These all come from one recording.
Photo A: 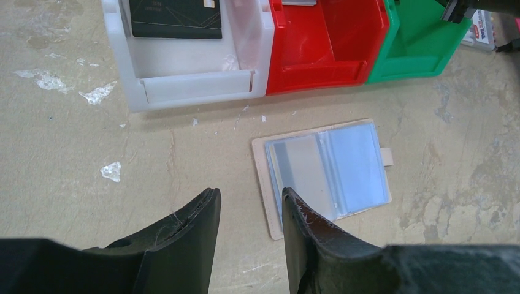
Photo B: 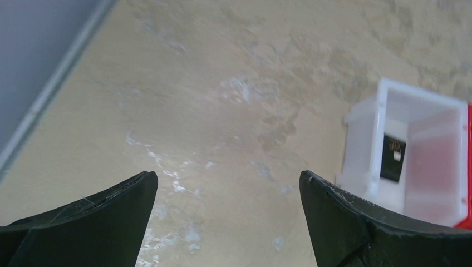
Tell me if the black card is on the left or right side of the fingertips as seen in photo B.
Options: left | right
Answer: right
